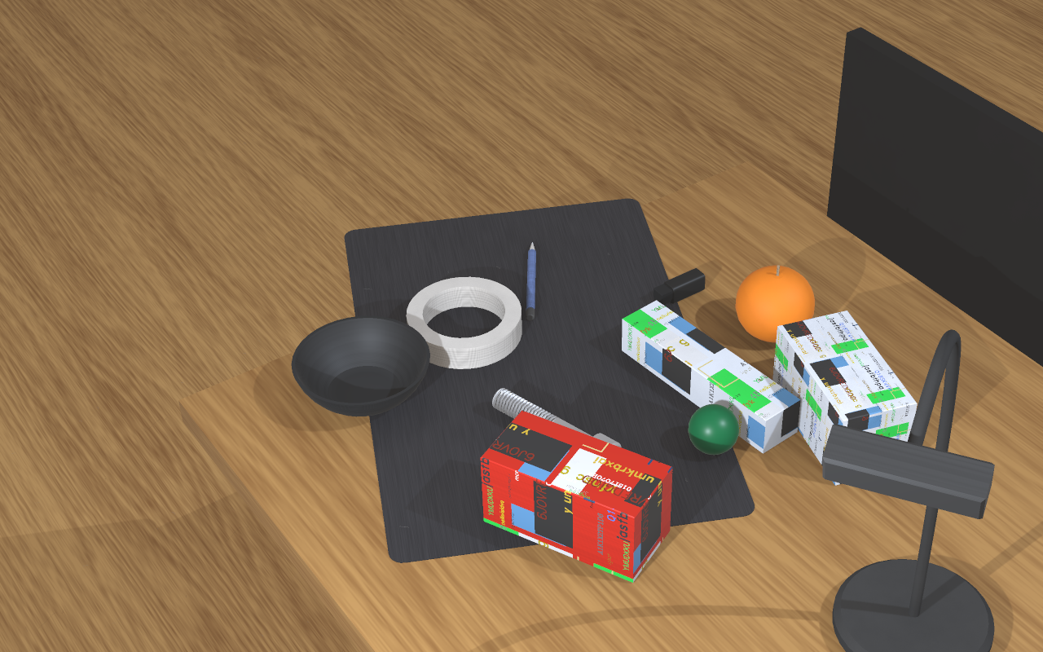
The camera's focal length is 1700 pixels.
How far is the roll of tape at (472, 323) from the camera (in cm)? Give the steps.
True size ≈ 10.4 cm
Edges: (407, 323), (521, 323)
Size in the image = 521 - 407 = 114 px
Depth = focal length * true size / size in the image = 1700 * 10.4 / 114 = 155.1 cm
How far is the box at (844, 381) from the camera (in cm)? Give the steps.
True size ≈ 7.9 cm
Edges: (800, 405), (885, 361)
Size in the image = sqrt((885 - 800)^2 + (405 - 361)^2) = 96 px
Depth = focal length * true size / size in the image = 1700 * 7.9 / 96 = 139.9 cm
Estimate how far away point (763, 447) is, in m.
1.435
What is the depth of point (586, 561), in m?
1.344
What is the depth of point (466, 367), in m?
1.534
